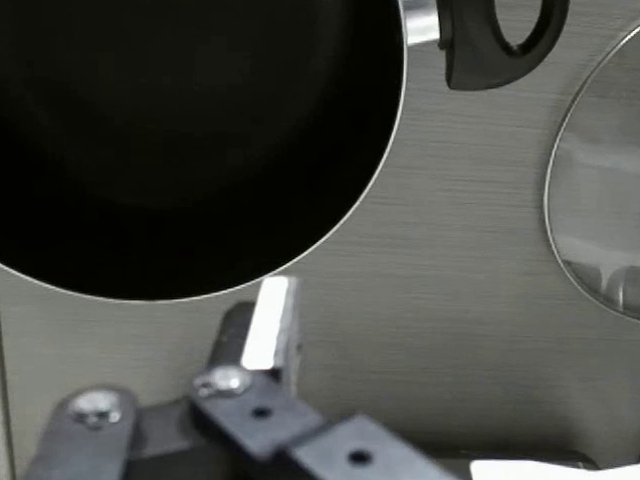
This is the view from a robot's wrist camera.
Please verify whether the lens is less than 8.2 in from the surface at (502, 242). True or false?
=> False.
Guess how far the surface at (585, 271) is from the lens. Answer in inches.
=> Its depth is about 20.5 in.
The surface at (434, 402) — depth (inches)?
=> It's 22.6 in away.
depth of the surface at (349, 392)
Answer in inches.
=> It's about 22.2 in away.
